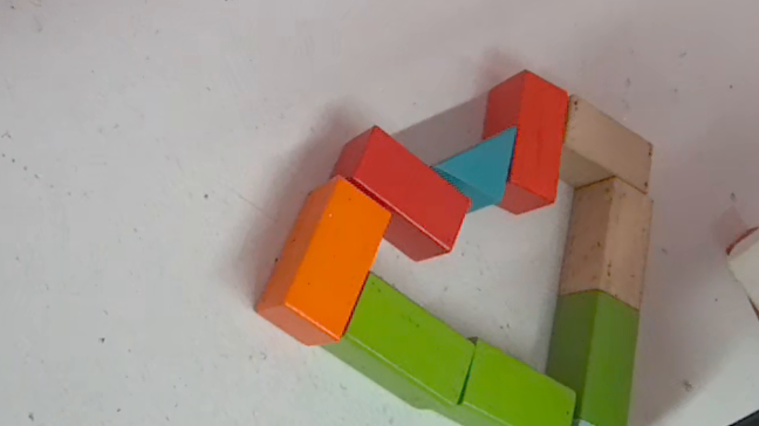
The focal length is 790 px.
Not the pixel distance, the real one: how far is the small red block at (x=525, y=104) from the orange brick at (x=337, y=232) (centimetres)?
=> roughly 12.9 centimetres
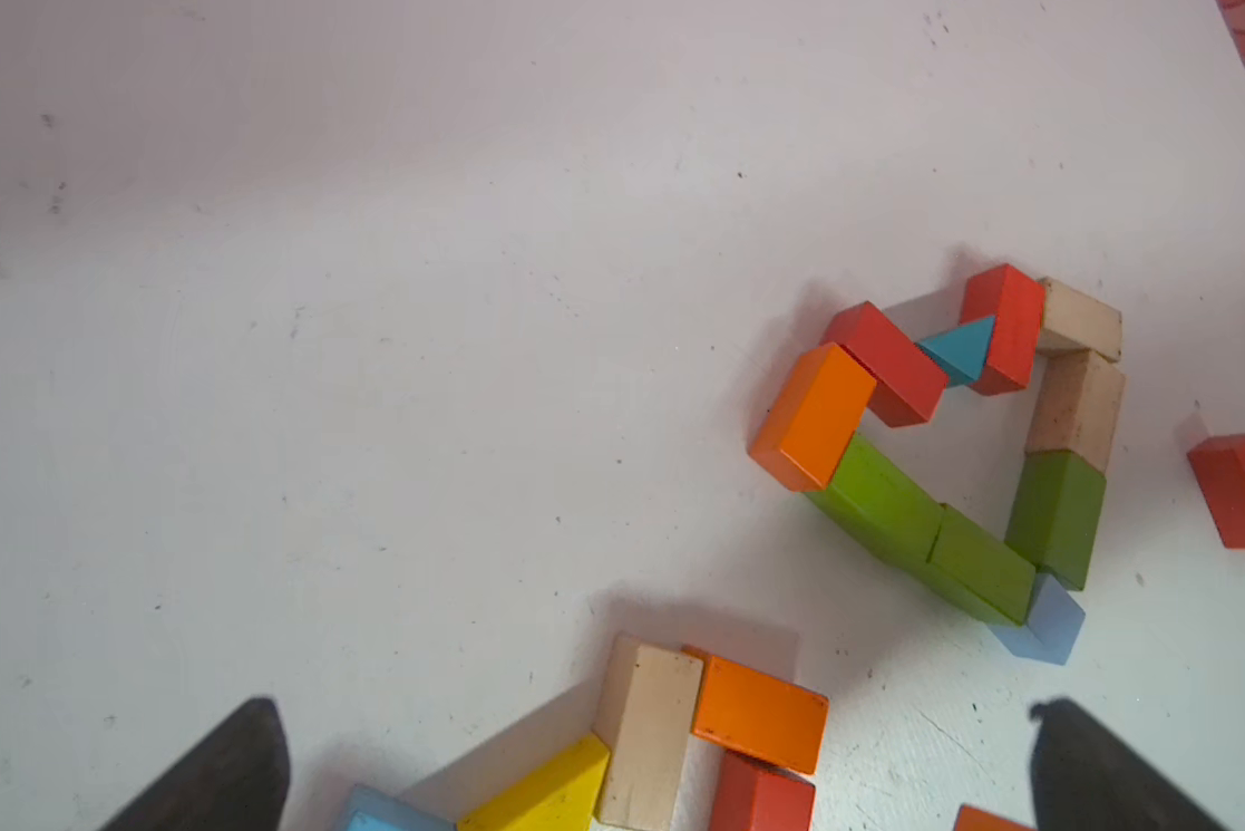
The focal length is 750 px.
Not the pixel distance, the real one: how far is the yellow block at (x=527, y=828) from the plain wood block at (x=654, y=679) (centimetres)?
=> roughly 6.5 centimetres
